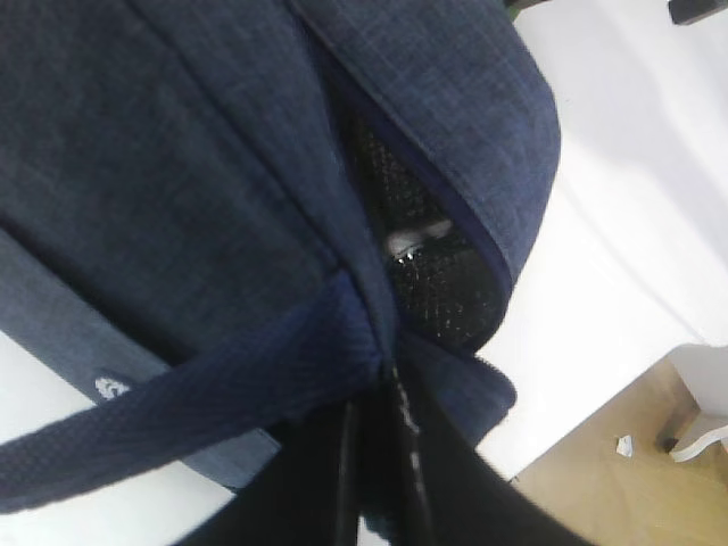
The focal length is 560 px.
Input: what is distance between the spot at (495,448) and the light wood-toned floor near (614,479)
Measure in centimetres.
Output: 117.6 cm.
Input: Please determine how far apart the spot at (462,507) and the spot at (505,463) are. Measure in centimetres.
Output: 24.4 cm.
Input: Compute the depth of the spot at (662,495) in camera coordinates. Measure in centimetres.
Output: 131.8 cm.
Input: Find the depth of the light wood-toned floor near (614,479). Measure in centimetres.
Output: 128.0 cm.
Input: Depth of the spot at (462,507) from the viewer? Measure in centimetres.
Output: 7.2 cm.
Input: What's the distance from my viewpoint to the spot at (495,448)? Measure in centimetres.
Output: 29.5 cm.
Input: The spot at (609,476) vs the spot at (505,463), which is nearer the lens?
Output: The spot at (505,463).
